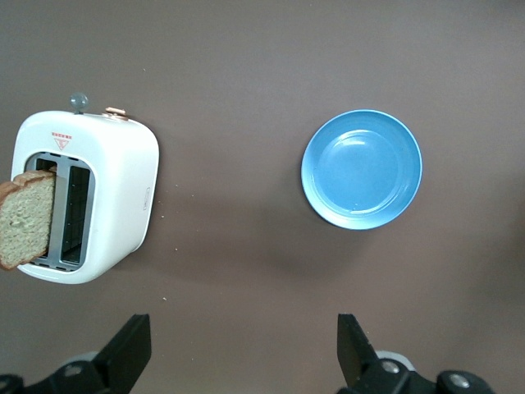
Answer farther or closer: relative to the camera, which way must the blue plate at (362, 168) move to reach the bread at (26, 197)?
Closer.
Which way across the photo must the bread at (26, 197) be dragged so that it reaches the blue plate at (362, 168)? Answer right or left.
Right.
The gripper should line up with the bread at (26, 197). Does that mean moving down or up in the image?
Up.
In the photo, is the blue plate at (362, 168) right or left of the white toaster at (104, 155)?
Right.
